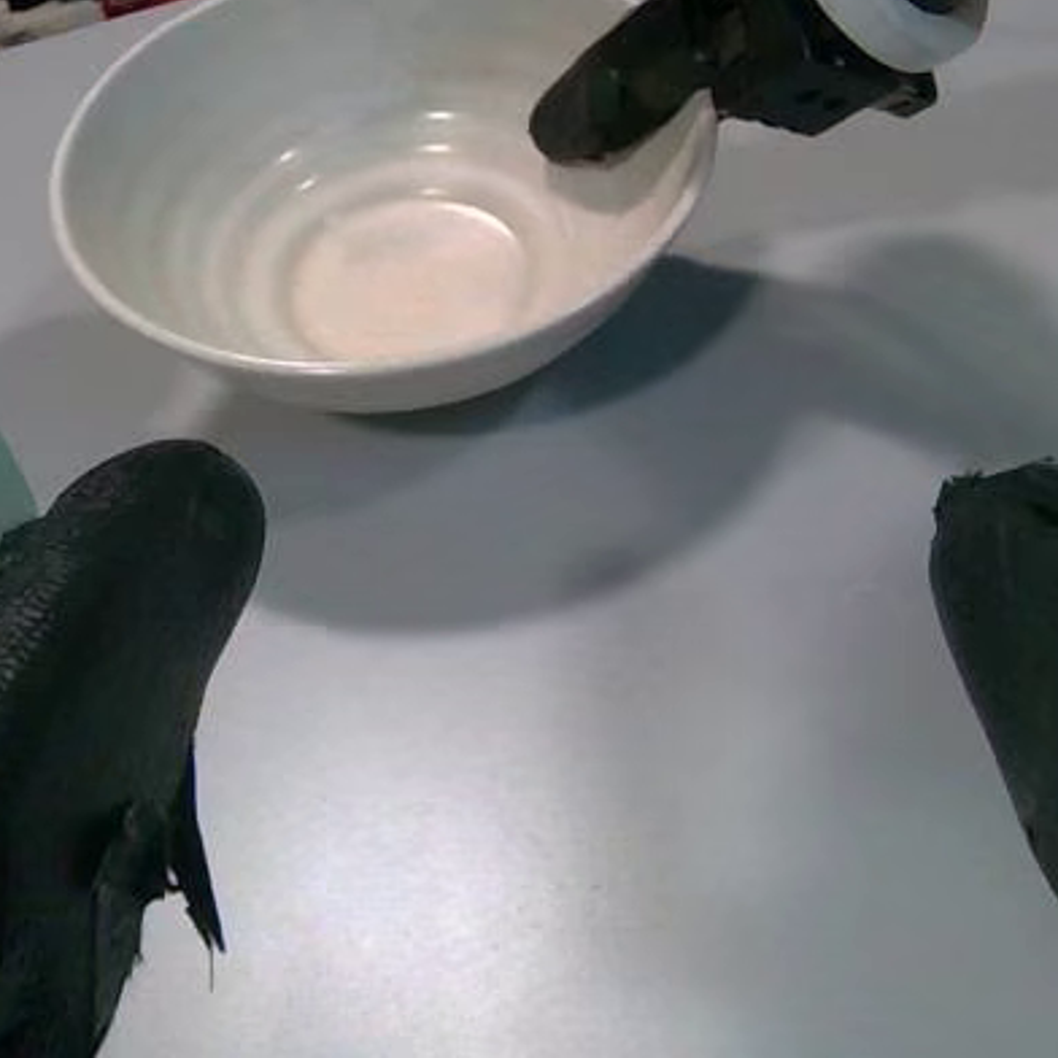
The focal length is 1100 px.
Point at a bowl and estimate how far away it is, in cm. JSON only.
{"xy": [303, 192], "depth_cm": 34.3}
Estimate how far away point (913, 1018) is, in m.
0.17
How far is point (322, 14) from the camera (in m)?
0.34
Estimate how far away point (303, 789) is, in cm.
22.3
